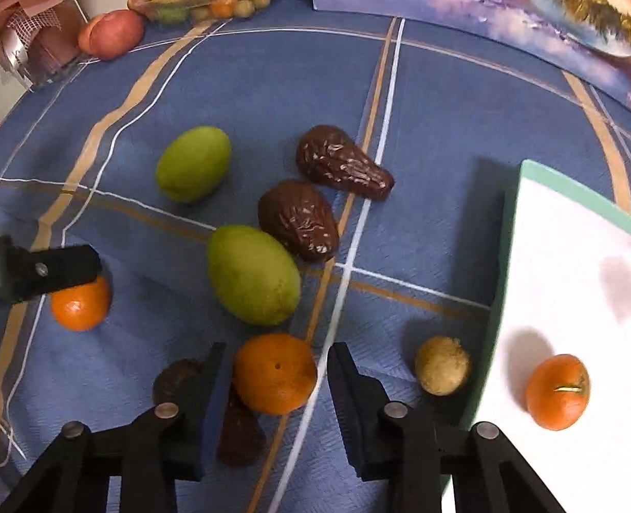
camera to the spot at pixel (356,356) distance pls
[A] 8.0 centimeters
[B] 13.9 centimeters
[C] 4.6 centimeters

B

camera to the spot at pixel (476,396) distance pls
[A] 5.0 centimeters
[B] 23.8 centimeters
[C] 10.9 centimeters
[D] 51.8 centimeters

C

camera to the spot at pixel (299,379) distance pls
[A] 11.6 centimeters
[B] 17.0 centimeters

A

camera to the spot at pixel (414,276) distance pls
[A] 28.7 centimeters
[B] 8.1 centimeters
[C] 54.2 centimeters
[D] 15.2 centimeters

D

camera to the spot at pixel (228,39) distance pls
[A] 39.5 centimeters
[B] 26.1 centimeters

B

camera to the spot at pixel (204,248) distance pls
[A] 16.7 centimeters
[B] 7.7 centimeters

A

